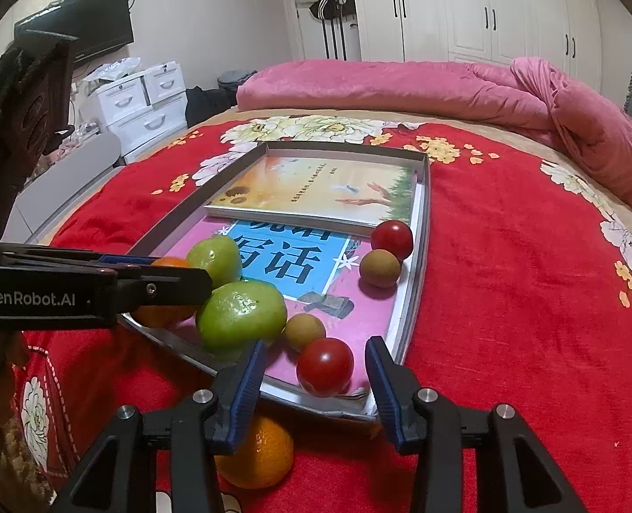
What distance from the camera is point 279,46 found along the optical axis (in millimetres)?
2469

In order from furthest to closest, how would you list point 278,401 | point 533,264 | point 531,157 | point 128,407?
point 531,157, point 533,264, point 278,401, point 128,407

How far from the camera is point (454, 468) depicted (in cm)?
4.2

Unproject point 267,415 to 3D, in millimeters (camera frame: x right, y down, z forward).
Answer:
(-24, 77, 114)

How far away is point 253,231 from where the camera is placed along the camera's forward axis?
9.69 inches

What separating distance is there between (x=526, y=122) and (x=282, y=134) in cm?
60.5

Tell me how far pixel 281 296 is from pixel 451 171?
270mm

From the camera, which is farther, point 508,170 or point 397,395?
point 508,170

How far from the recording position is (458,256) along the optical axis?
193mm

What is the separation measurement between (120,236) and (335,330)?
1.015 feet

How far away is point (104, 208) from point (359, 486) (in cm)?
48.2

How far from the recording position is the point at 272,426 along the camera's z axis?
0.353 feet

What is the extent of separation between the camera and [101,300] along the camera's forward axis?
6.5 centimetres

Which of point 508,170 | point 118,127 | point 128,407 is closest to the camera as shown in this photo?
point 128,407

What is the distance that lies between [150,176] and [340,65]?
0.67 m

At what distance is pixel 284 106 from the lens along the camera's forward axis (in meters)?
0.69

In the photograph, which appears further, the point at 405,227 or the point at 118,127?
the point at 118,127

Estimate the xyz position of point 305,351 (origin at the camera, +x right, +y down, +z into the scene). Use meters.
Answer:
(-0.005, 0.047, 0.129)

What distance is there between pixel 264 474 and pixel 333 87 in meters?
0.77

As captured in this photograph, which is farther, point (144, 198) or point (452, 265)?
point (144, 198)

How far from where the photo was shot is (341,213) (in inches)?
9.22

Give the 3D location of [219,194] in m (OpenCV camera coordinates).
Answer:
(-0.111, -0.073, 0.293)

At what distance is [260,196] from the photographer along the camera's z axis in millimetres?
275
